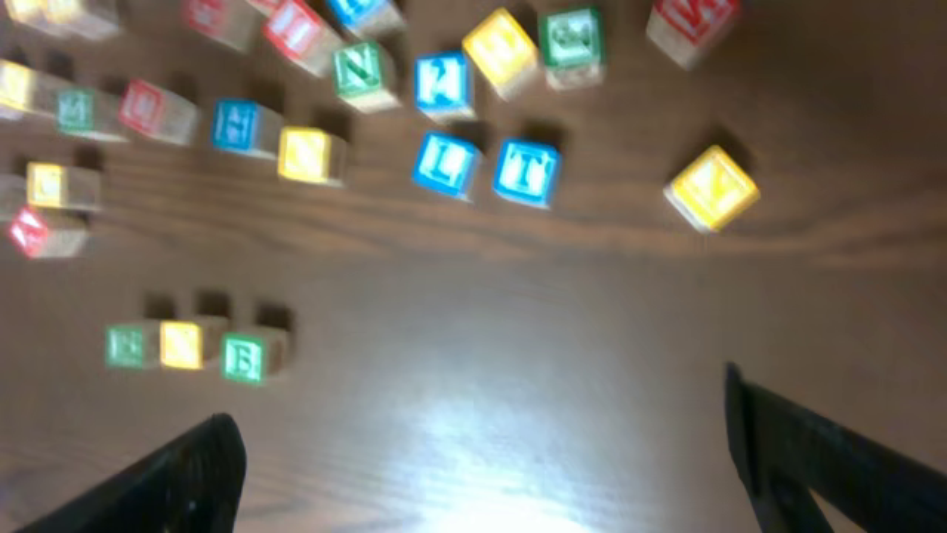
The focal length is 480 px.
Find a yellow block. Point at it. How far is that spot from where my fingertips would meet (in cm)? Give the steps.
Where the fingertips would meet: pixel (468, 440), depth ~ 9.5 cm
Yellow block: pixel (497, 45), depth ~ 26.2 cm
Forward = object depth - fingertip depth = 26.2 - 9.5 = 16.7 cm
Right of the fingertips ~ 1.6 cm
Down from the fingertips ~ -15.5 cm
Distance = sqrt(forward**2 + right**2 + down**2) = sqrt(16.7**2 + 1.6**2 + (-15.5)**2) = 22.8 cm
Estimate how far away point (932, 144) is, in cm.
24.5
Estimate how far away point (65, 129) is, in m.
0.33
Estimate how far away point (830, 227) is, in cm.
25.7
